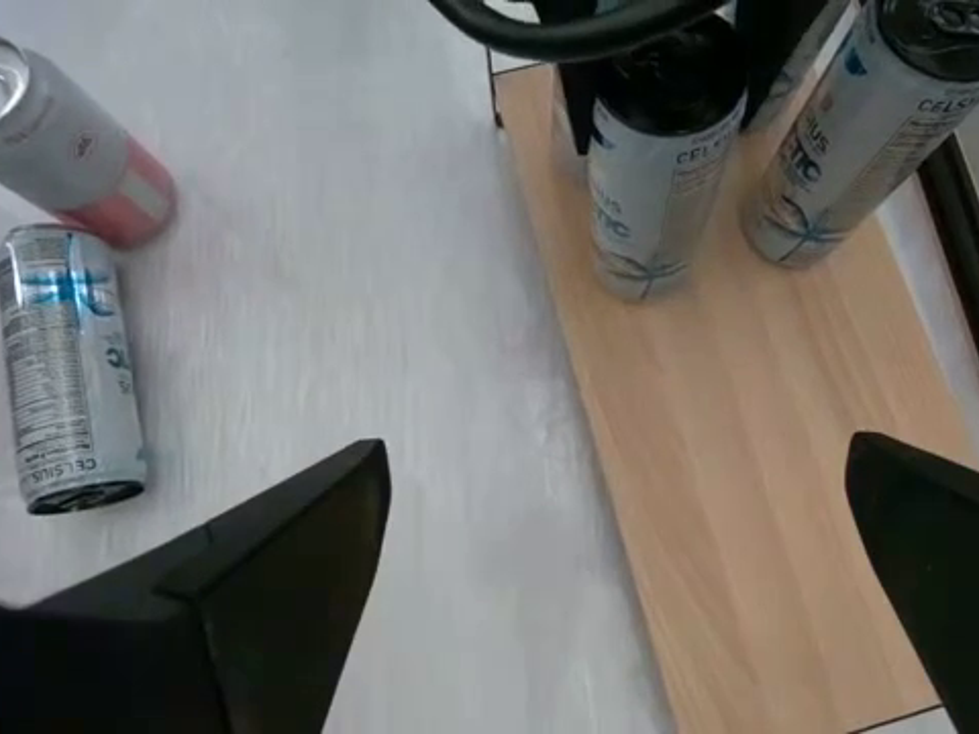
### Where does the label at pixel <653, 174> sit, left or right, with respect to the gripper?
right

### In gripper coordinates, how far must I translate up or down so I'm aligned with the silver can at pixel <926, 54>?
up by 77 millimeters

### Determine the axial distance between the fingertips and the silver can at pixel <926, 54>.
about 161 millimeters

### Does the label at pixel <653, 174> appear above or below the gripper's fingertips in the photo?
above

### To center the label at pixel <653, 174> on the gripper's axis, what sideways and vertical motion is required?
right by 25 millimeters, up by 36 millimeters

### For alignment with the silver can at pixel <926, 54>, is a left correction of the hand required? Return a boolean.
false

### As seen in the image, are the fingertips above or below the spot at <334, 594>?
above

